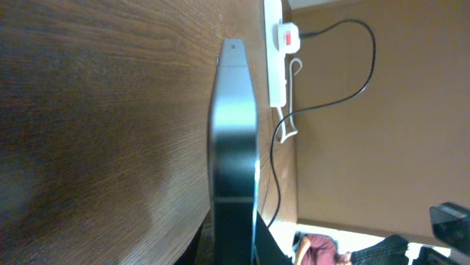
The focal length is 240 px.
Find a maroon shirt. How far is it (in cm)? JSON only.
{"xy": [320, 255], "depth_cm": 190.9}
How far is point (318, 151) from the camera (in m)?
0.893
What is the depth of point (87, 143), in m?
0.113
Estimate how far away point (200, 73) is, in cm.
21.8
